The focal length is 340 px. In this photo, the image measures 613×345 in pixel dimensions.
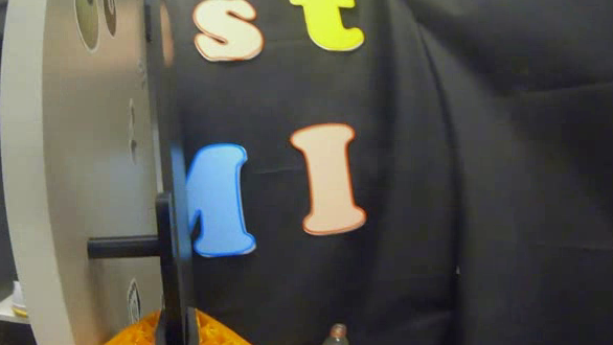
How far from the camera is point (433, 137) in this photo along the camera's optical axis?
0.85 metres

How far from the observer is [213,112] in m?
0.80

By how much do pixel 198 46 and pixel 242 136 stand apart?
0.977 feet

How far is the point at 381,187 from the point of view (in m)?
0.84

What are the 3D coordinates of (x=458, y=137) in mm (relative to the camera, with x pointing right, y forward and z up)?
(400, 816, 99)

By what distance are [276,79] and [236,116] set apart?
148 millimetres

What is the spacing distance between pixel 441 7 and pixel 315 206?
71.4cm

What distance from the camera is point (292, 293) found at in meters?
0.81

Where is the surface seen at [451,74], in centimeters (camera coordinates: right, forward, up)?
(40.3, 81.6, 28.1)

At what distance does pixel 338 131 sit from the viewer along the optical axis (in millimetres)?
839

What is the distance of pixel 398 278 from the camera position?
83.5 cm

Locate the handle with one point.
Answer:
(127, 246)

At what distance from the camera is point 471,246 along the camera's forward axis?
0.81 metres

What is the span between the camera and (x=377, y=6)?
0.86 m

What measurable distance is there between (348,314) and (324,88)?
65.6cm
